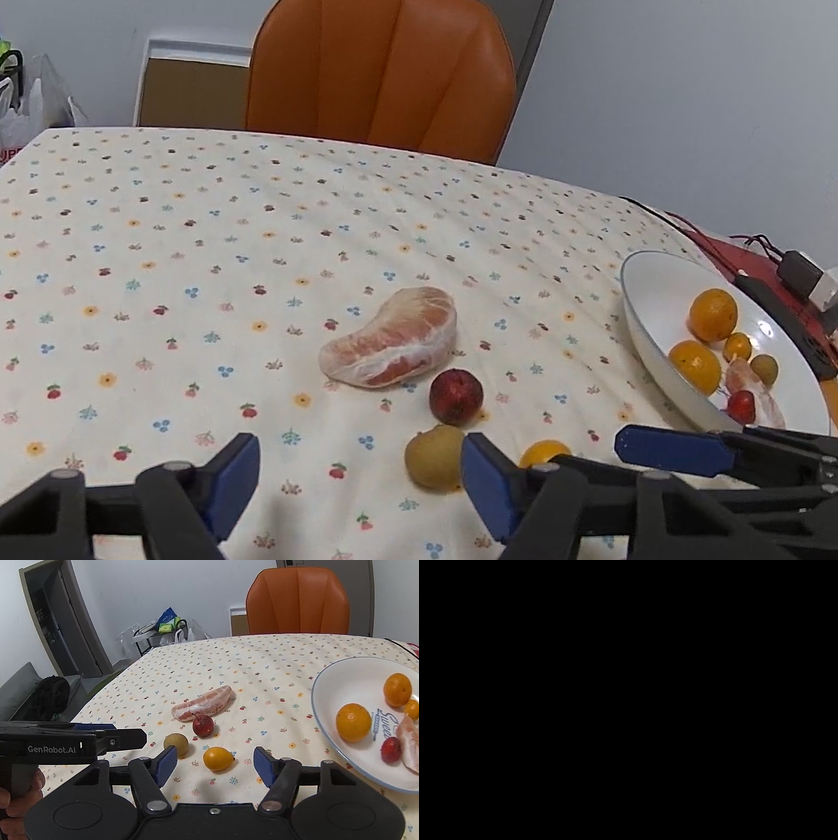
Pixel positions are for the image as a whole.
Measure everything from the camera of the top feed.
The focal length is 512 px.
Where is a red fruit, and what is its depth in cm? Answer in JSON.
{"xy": [456, 397], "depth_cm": 22.7}
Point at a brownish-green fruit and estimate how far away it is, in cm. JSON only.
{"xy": [433, 458], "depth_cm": 19.5}
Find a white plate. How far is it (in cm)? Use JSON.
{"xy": [655, 303], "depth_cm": 34.8}
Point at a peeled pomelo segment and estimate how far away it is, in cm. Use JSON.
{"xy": [391, 337], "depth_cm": 24.8}
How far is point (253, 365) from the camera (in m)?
0.236
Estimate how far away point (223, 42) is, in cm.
154.2
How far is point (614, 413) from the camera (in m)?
0.262
